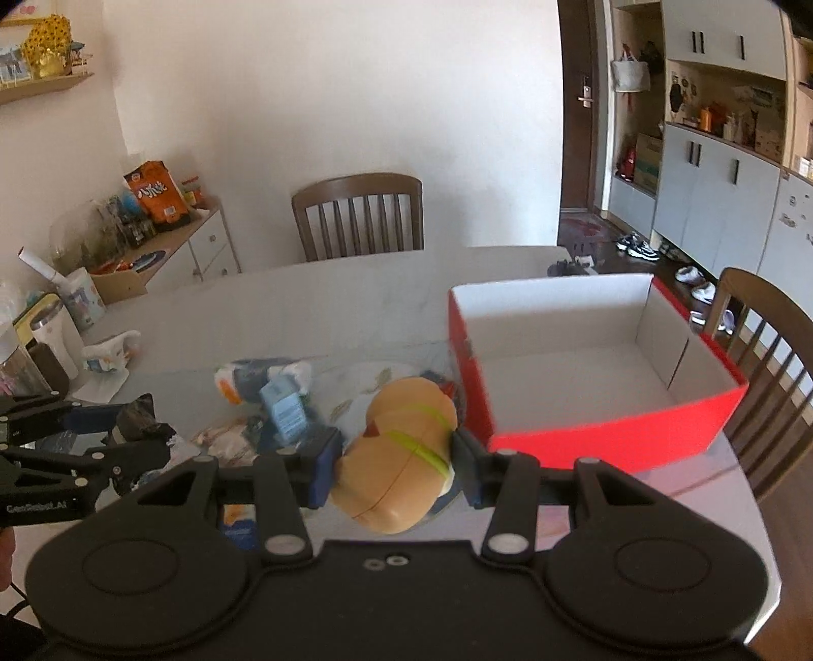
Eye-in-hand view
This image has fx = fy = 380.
From the image, the width of the yellow toy animal is estimated at 3.7 centimeters.
Between the yellow toy animal at (394, 471) and the box at (648, 148), the distance is 292.9 centimeters.
